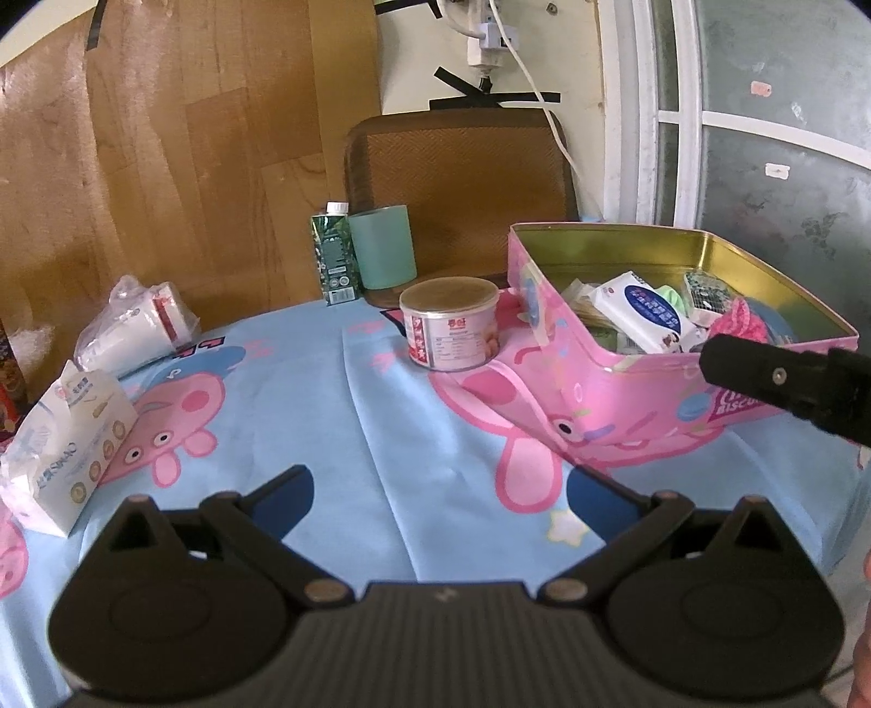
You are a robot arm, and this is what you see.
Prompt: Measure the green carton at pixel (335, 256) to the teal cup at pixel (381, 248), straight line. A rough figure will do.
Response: 57mm

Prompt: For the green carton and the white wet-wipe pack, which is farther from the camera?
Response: the green carton

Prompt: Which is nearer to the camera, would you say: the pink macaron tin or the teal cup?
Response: the pink macaron tin

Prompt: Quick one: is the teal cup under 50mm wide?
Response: no

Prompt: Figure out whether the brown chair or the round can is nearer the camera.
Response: the round can

